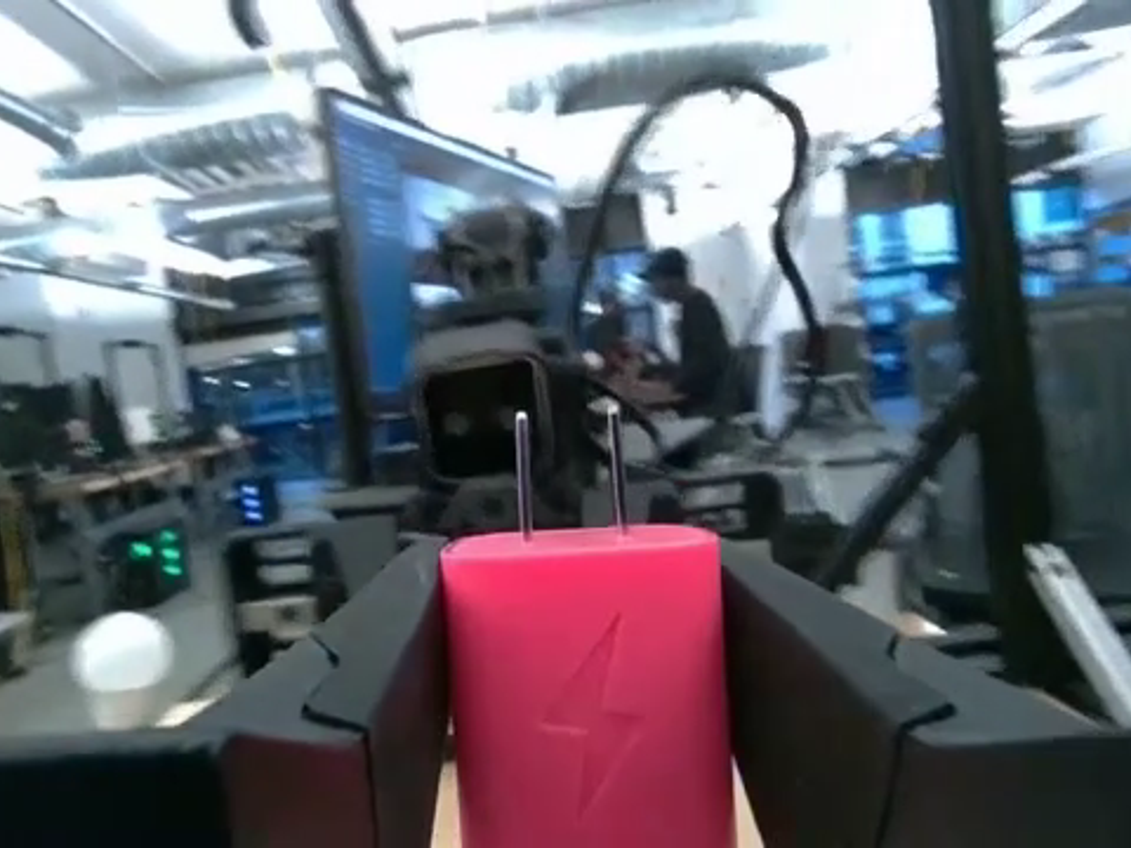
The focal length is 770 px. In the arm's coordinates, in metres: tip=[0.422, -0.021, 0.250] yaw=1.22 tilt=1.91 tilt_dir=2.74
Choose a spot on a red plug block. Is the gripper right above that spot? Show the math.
Red plug block: at (583, 686)
Going straight down, the gripper lands at: (571, 565)
Gap right in the picture ≈ -0.002 m
Gap up in the picture ≈ -0.025 m
Picture right, in the arm's axes = (cos(yaw), sin(yaw)) = (cos(1.22), sin(1.22)) = (0.344, 0.939)
Picture up, in the arm's axes = (-sin(yaw), cos(yaw)) = (-0.939, 0.344)
Move = gap right × picture right + gap up × picture up = -0.002 × (0.344, 0.939) + (-0.025) × (-0.939, 0.344) = (0.023, -0.010) m
Target = tip + move = (0.422, -0.021) + (0.023, -0.010) = (0.445, -0.031) m
Distance to move = √(0.023² + (-0.010)²) = 0.025 m
Lined up (within 0.02 m)? 0.025 ≥ 0.02, so no
